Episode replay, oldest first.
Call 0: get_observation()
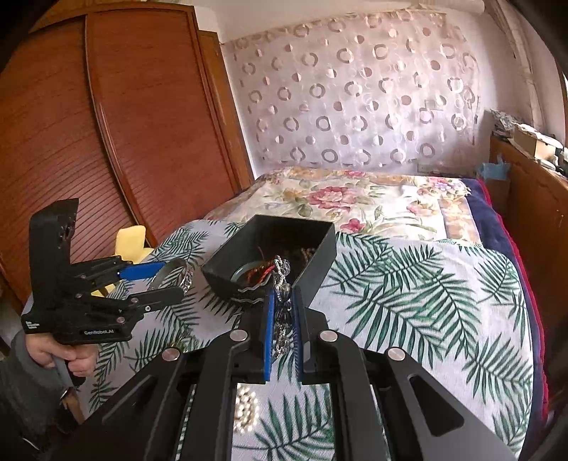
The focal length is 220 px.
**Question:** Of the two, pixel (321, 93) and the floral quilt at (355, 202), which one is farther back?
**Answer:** pixel (321, 93)

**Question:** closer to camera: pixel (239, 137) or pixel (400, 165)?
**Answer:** pixel (400, 165)

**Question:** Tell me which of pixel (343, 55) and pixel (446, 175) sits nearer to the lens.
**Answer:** pixel (343, 55)

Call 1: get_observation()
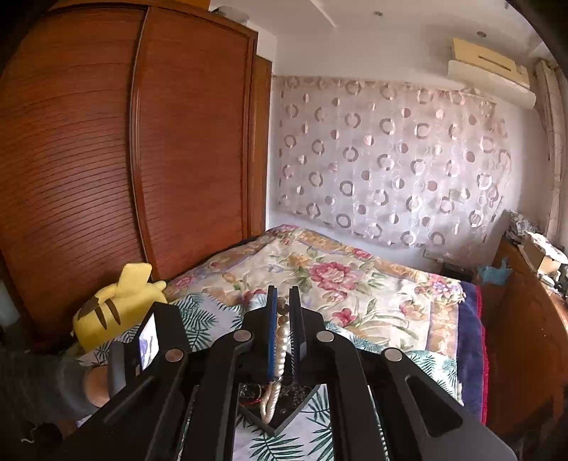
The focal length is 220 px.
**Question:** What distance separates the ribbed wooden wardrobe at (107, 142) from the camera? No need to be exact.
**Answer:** around 0.6 m

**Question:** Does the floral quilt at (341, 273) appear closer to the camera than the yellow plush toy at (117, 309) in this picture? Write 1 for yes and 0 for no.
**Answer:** 0

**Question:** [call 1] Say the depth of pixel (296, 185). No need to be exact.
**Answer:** around 2.2 m

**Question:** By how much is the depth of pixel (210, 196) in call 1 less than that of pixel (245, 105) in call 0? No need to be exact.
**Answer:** 0.8 m

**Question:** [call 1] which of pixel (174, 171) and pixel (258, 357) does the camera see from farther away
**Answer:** pixel (174, 171)

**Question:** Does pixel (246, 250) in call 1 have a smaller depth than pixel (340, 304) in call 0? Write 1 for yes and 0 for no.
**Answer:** 0

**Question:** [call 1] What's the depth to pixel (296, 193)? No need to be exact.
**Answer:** around 2.3 m

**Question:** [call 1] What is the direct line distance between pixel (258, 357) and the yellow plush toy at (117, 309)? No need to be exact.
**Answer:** around 0.8 m

